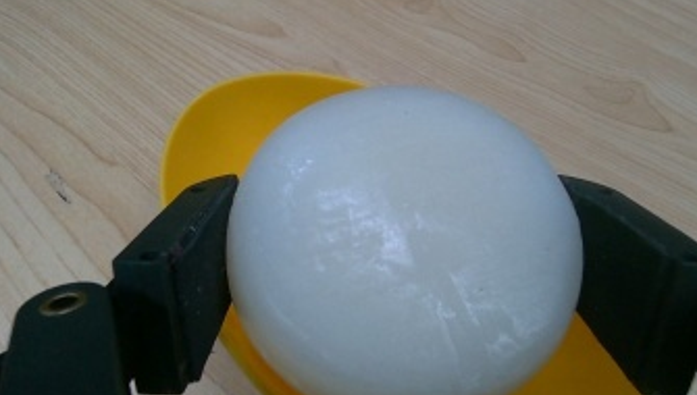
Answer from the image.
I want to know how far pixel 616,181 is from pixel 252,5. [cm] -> 18.2
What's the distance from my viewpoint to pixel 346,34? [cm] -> 21.2
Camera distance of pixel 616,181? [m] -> 0.173
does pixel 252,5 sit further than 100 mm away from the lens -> Yep.
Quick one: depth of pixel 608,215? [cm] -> 7.9
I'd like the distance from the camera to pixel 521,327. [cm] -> 7.0
